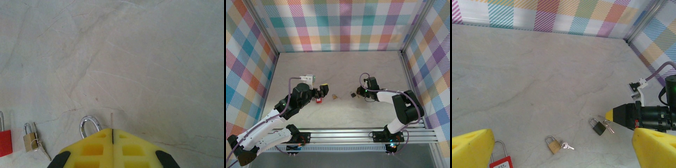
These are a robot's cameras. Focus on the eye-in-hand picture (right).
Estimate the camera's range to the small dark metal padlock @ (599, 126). 39.1 centimeters
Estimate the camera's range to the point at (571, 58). 56.1 centimeters
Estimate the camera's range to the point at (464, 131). 29.6 centimeters
